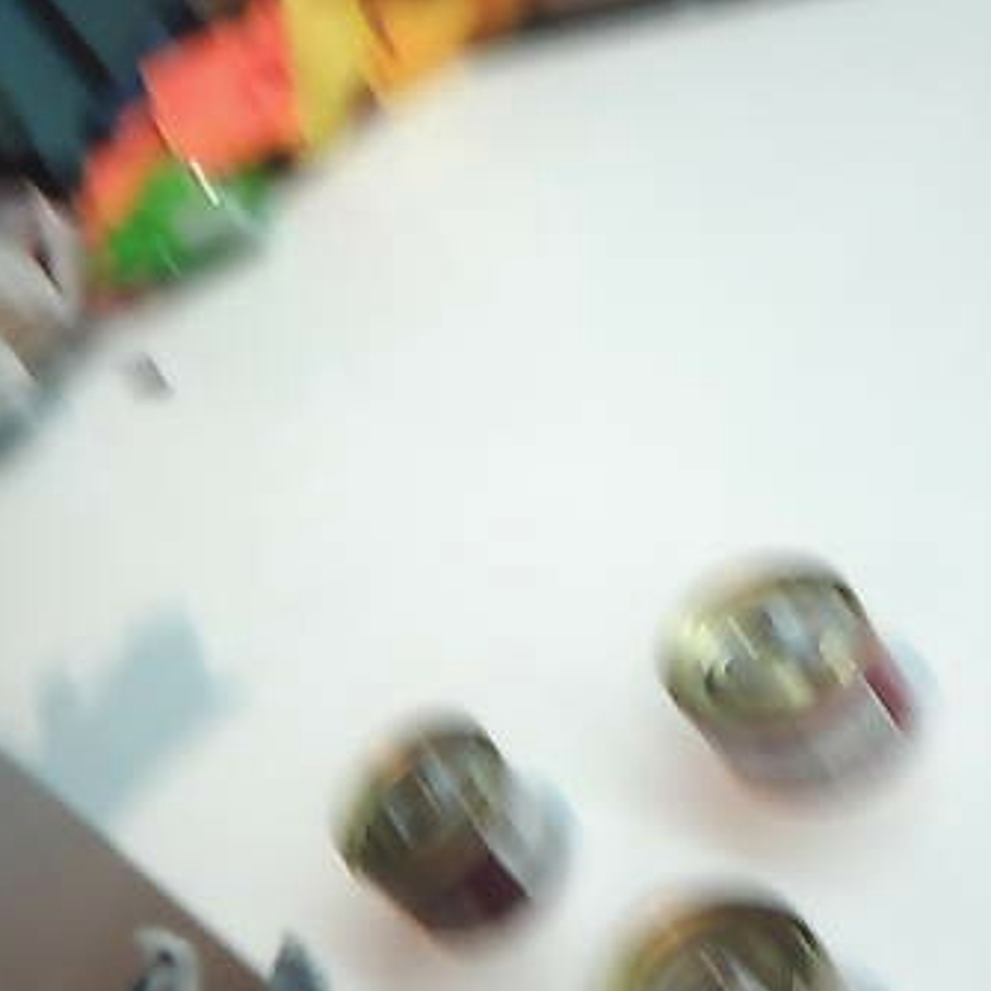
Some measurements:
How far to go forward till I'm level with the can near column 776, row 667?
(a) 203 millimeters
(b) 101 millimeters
(a)
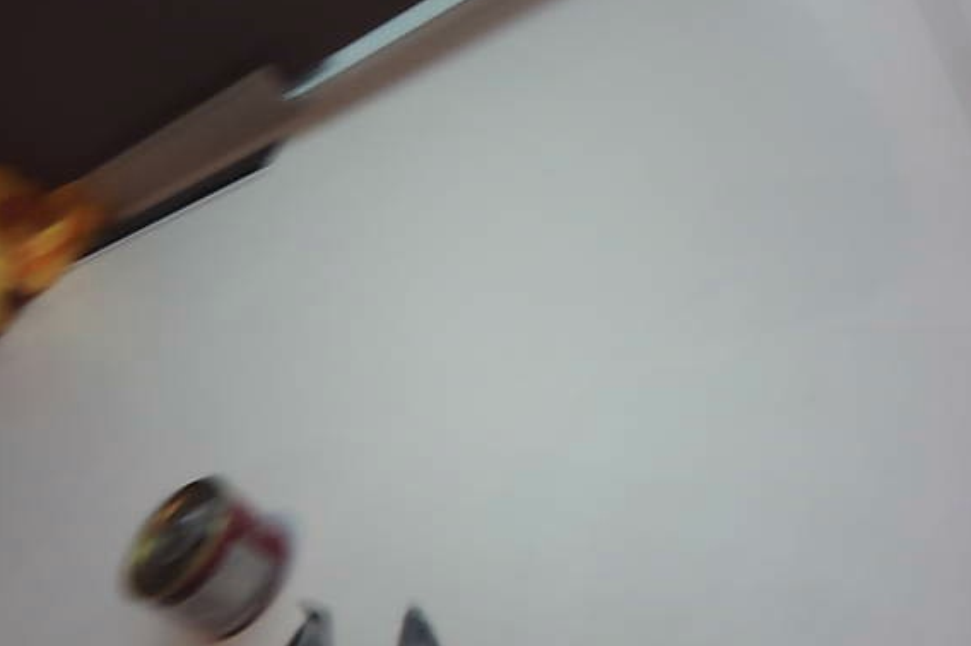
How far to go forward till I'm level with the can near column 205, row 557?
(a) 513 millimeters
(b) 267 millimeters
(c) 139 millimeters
(c)
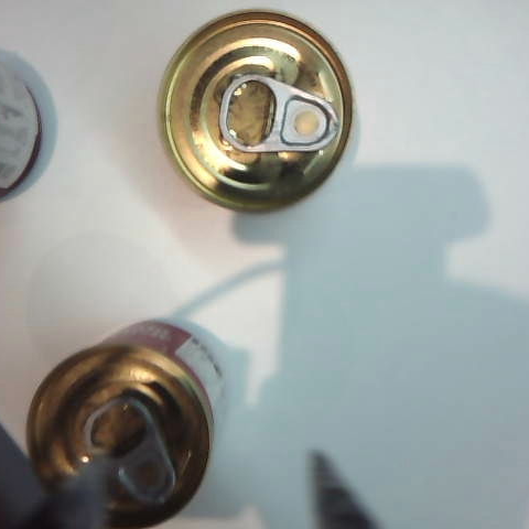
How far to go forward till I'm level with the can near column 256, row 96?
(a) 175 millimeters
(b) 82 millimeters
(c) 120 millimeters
(b)
